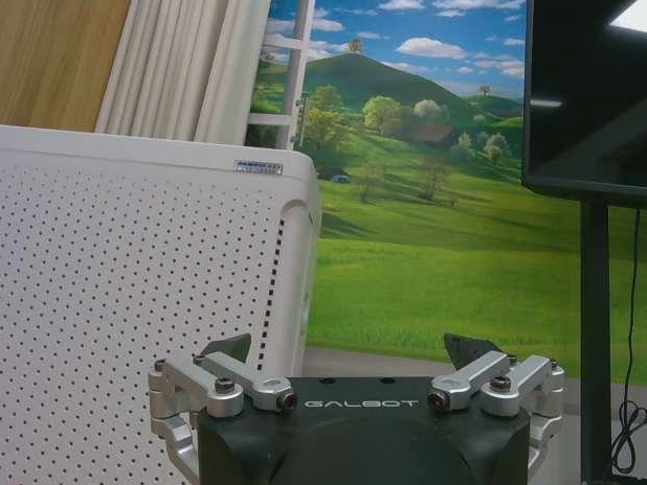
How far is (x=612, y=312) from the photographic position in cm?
100.4

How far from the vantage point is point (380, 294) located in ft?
3.49

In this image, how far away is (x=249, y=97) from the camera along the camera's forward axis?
113.8 cm

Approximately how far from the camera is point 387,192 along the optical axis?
1.12 m

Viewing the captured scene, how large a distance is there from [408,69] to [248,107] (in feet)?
1.57

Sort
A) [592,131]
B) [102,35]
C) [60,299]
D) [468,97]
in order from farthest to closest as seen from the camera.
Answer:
[468,97] → [102,35] → [592,131] → [60,299]

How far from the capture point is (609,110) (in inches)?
33.28

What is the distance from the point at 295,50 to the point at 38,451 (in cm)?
115.2

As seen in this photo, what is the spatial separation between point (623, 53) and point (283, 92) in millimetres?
836

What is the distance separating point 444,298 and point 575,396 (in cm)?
38.1

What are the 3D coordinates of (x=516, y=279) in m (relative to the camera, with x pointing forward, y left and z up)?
(1.043, -0.494, -0.095)

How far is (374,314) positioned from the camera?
41.45 inches

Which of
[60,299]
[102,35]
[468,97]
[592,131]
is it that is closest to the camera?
[60,299]

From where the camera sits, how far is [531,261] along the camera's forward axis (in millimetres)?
1050

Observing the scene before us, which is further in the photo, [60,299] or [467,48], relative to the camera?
[467,48]

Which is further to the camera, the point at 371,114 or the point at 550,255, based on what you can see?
the point at 371,114

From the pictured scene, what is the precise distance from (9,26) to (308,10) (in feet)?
2.62

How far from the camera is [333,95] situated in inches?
47.38

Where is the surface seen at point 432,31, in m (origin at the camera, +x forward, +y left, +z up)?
(1.226, -0.327, 0.631)

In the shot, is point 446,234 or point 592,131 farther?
point 446,234

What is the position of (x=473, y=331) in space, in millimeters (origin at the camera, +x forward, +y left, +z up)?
(1023, -377, -225)

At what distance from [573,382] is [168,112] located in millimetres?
1206

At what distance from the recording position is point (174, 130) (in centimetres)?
104.0
